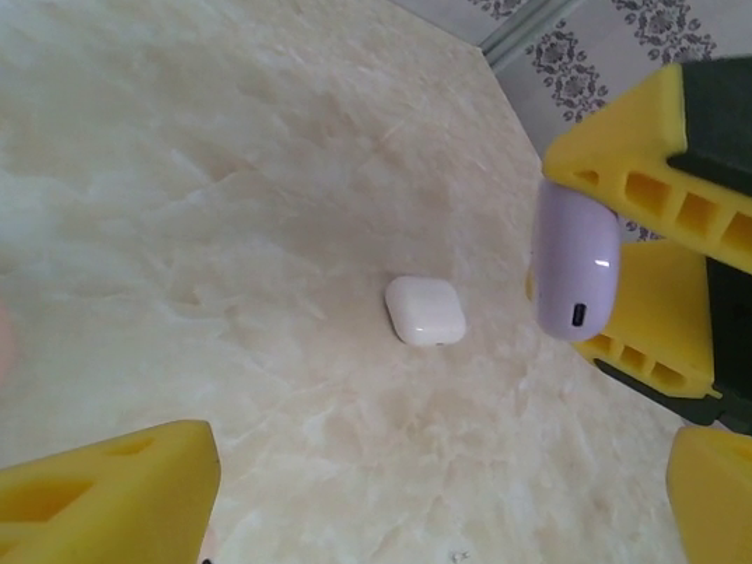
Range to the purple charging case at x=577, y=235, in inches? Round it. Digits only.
5
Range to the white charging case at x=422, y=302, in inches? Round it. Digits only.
13
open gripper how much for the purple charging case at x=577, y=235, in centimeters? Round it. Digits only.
2
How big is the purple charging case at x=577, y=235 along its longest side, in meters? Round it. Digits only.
0.04
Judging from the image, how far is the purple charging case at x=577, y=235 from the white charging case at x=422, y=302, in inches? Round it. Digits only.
8
